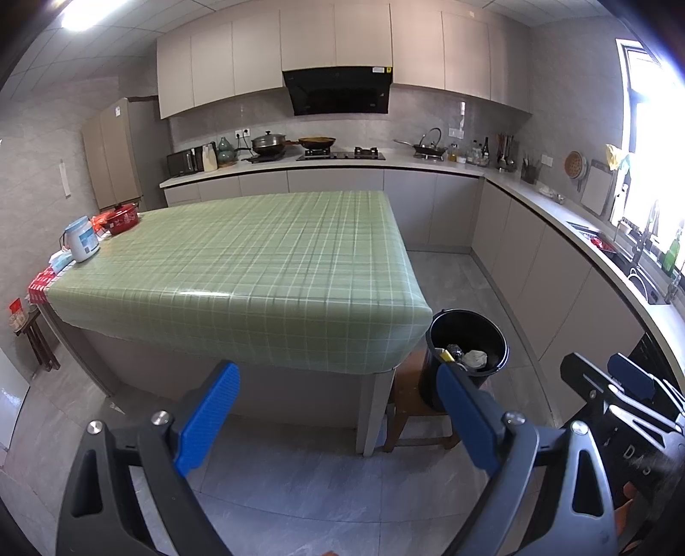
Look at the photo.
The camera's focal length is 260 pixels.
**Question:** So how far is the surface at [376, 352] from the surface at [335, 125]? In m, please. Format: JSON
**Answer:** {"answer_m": 2.32}

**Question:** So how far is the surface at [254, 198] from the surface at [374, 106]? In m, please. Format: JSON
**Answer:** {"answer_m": 1.72}

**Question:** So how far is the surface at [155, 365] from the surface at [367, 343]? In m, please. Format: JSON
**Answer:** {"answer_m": 1.01}

